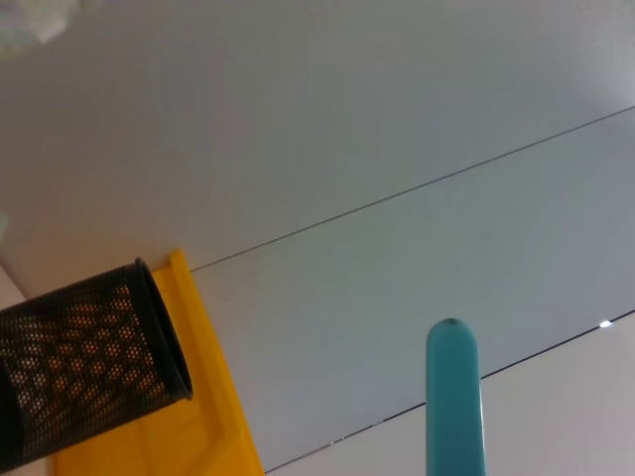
**Now find how far the surface at [40, 454] is from the pen holder at pixel [90, 366]. (Unit: centimetres)**
5.7

**Range to the pen holder at pixel [90, 366]? (Unit: centimetres)**
29.3

**Would you say the surface at [510, 109] sits under 110 cm away from the camera? True or false?**
True

**Tell me the distance from the viewpoint to the surface at [563, 182]. (Unit: centimetres)**
63.7

**Report the depth value at the surface at [147, 74]. (Unit: centimetres)**
39.2

